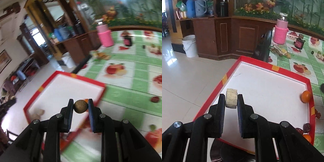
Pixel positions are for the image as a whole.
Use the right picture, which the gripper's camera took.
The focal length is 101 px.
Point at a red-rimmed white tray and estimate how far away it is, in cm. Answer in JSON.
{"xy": [264, 65], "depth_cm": 32.0}
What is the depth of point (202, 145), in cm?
4.8
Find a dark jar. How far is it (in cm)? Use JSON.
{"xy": [299, 43], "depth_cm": 48.4}
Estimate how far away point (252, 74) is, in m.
0.309
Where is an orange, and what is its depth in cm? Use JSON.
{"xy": [306, 96], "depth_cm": 21.5}
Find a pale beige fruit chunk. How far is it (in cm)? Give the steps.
Pixel: (231, 98)
Edge pixels: (230, 108), (232, 88)
Apparent size = sqrt((232 - 230)^2 + (108 - 88)^2) = 20 px
Physical size ≈ 2.4 cm
Depth = focal length * physical size / apparent size = 101 * 2.4 / 20 = 12.1 cm
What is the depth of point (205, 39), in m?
1.529
